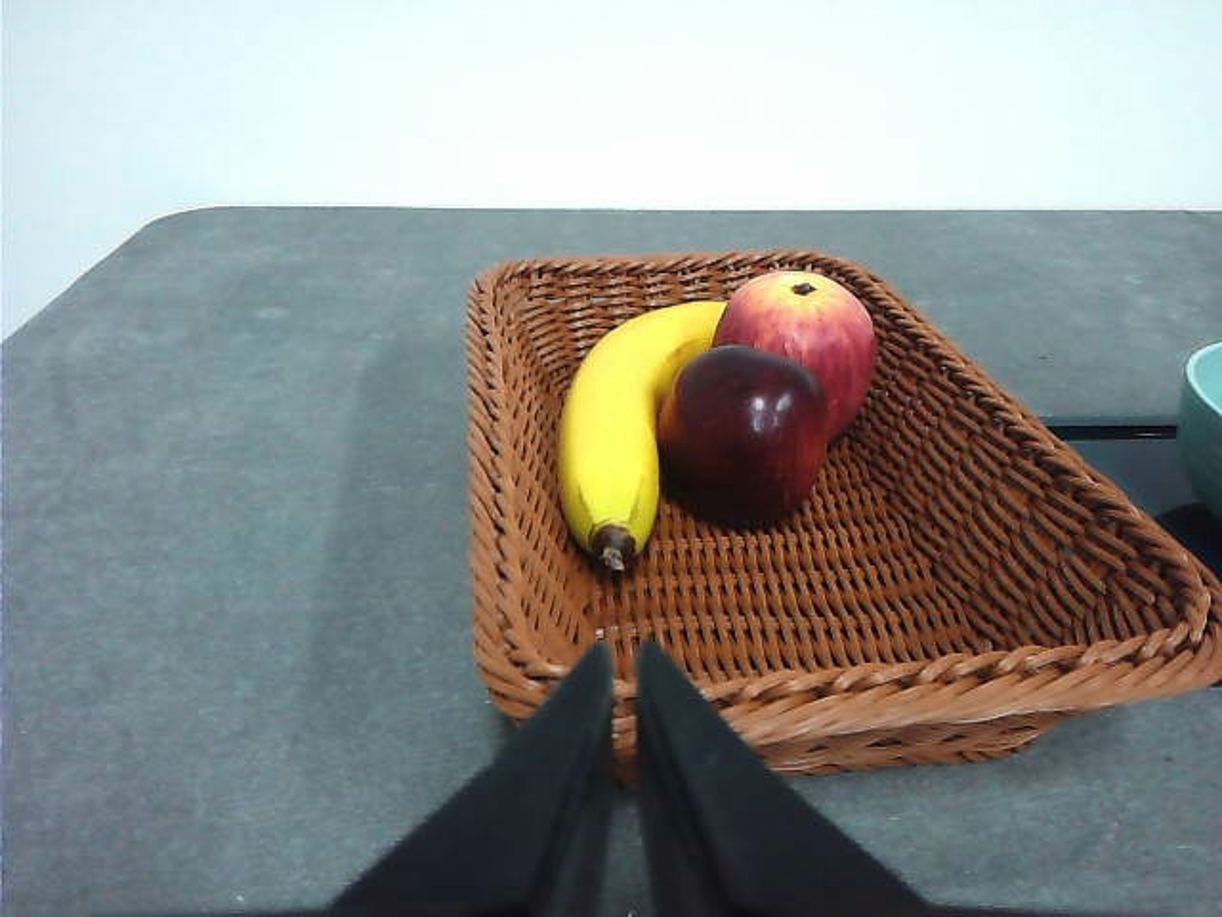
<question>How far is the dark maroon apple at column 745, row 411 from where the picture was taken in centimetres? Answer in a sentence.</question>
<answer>Its depth is about 30.1 centimetres.</answer>
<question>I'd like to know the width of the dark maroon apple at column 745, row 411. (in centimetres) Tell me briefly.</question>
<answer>Approximately 6.1 centimetres.</answer>
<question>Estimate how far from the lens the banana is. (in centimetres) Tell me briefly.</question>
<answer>Roughly 34.0 centimetres.</answer>
